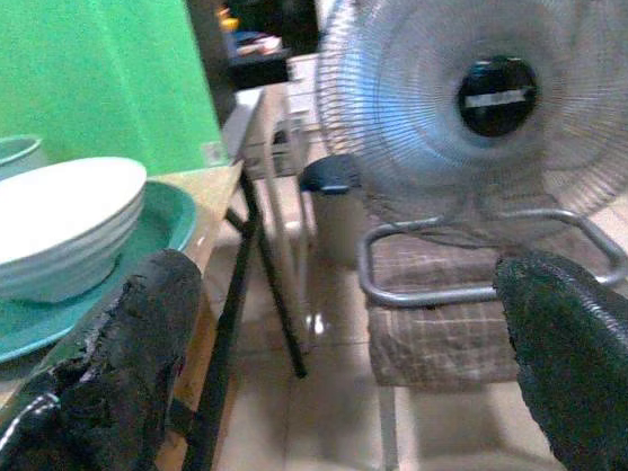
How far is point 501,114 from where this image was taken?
0.524 m

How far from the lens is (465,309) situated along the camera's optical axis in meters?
0.645

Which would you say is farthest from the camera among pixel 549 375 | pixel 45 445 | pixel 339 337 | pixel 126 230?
pixel 339 337

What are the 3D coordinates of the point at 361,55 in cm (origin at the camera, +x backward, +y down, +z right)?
(-55.6, -22.0, 5.8)

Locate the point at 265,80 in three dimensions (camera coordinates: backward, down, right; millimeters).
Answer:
(-803, -274, -86)

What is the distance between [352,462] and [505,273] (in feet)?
2.942

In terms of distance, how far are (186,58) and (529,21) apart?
1.202 ft

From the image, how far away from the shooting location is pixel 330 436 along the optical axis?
3.061ft

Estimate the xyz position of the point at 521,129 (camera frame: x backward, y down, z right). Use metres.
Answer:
(-0.531, -0.125, 0.243)

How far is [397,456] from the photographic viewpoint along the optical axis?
34.32 inches

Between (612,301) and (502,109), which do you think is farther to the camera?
(502,109)

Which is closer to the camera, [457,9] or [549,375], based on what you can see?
[549,375]

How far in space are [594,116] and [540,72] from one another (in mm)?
86

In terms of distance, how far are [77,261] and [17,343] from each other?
0.188 ft

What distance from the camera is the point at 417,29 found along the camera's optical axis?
0.522 metres

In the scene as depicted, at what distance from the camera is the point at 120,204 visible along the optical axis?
290mm

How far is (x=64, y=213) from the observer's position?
0.361 m

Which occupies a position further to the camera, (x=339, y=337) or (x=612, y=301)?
(x=339, y=337)

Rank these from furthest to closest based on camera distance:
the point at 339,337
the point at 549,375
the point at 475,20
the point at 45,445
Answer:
1. the point at 339,337
2. the point at 475,20
3. the point at 549,375
4. the point at 45,445

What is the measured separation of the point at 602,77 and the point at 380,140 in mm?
258

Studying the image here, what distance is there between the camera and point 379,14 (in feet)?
1.745

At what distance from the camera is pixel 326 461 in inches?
35.17
